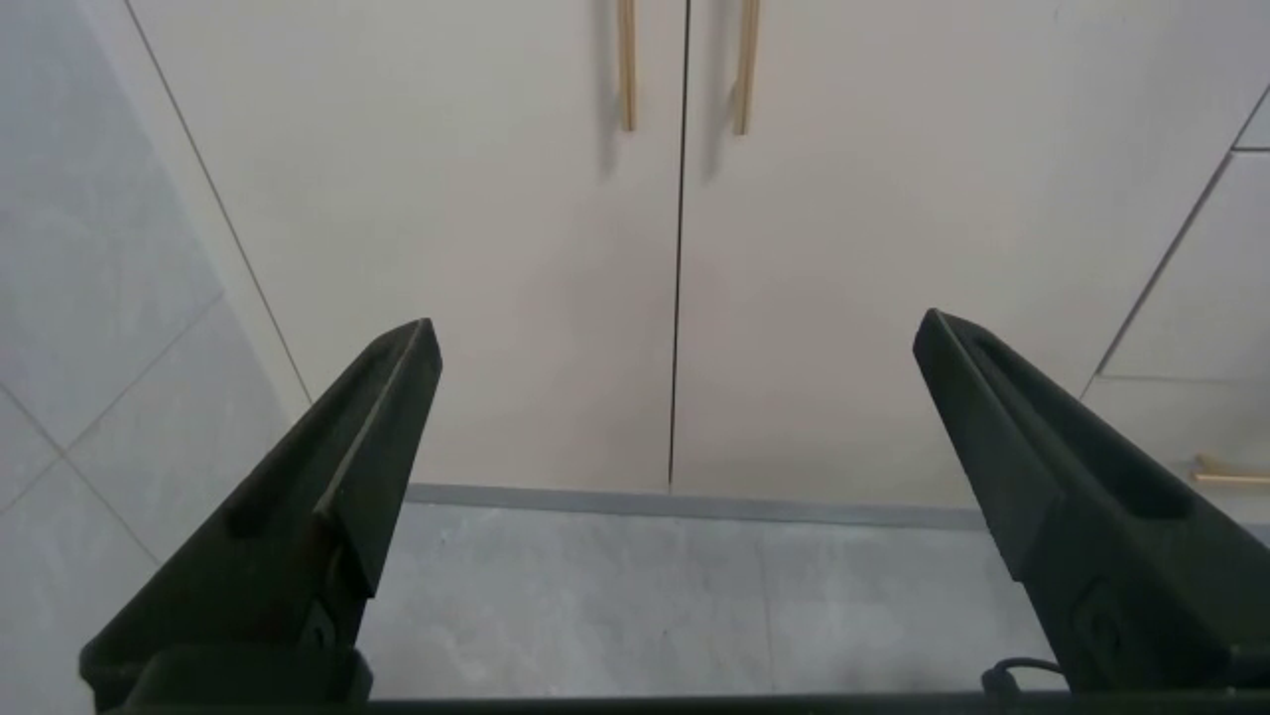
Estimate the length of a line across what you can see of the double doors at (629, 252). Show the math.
Actual size: about 79.9 cm
Edges: (243, 252), (1163, 252)
Apparent size = 1163 - 243 = 920 px
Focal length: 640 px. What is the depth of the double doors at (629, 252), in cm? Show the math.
Distance from the camera = focal length * actual size / apparent size = 640 * 79.9 / 920 = 55.6 cm
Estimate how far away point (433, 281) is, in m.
0.592
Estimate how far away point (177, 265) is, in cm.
56.1
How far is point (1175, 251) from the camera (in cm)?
52.0
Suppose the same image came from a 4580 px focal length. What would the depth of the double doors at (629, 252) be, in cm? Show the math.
Distance from the camera = focal length * actual size / apparent size = 4580 * 79.9 / 920 = 397.8 cm
